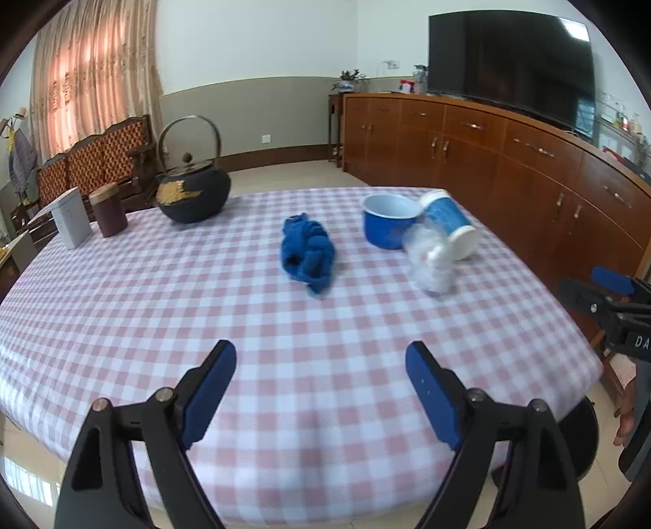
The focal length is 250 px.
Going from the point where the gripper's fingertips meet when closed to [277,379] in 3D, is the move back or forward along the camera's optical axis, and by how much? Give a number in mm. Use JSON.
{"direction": "forward", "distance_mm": 49}

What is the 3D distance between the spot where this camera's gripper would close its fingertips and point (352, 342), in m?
0.085

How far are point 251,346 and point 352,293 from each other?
0.115 meters

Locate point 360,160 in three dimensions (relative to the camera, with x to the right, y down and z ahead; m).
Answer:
(0.351, -0.969, 1.880)

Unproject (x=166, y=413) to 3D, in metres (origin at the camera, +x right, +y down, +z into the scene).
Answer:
(-0.049, 0.044, 0.061)

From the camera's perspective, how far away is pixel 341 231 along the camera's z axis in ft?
1.172

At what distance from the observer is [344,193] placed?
1.580ft

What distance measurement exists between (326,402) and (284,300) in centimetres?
11.7

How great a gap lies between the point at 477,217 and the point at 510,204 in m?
0.210

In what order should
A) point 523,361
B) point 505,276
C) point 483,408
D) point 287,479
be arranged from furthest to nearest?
point 505,276 > point 523,361 > point 287,479 > point 483,408

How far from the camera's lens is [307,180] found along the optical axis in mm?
1989

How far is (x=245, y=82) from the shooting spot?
176.9 centimetres

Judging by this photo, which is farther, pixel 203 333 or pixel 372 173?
pixel 372 173

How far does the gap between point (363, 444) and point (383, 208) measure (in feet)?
0.992

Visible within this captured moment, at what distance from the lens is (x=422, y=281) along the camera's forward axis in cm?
24.7

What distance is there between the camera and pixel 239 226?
1.243 ft

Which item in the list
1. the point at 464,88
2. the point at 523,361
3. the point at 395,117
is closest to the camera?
the point at 523,361

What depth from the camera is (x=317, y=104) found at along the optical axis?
2.142 metres

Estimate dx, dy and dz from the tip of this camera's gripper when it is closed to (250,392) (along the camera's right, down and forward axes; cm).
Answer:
(-5.1, 5.3, 4.0)

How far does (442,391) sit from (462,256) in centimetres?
27.3

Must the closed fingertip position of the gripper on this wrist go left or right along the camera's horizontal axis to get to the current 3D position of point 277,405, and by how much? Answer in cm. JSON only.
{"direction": "left", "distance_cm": 3.0}

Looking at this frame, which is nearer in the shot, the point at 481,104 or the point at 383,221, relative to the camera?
the point at 383,221

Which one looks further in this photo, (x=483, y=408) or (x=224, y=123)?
(x=224, y=123)

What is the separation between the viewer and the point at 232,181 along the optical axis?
2.047m

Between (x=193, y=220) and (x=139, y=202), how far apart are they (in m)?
1.677

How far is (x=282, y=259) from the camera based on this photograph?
271mm

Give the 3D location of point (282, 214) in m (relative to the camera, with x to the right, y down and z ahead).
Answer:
(-0.060, -0.107, 0.411)
